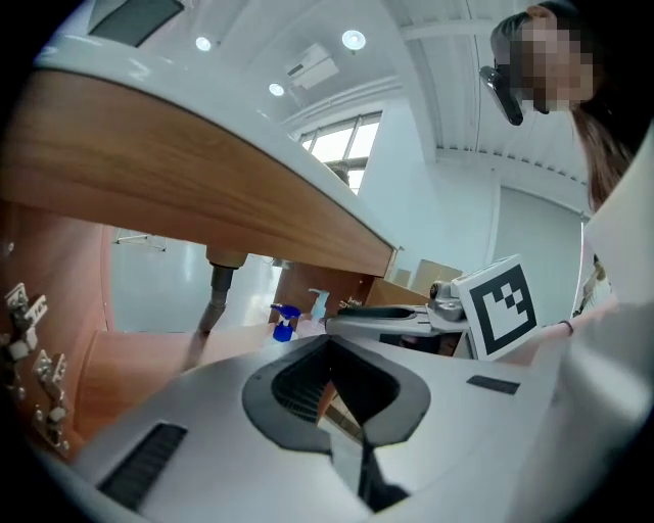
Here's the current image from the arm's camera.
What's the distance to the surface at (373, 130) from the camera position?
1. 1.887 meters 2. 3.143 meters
2.
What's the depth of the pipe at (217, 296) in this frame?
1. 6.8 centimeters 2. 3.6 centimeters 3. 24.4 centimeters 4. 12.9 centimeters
3.
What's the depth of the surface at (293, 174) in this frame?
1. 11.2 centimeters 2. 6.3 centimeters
1.
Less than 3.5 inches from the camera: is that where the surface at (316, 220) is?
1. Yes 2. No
2.
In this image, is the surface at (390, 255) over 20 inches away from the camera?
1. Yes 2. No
2.
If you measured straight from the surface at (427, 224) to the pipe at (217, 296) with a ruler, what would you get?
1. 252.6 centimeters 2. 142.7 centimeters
1.
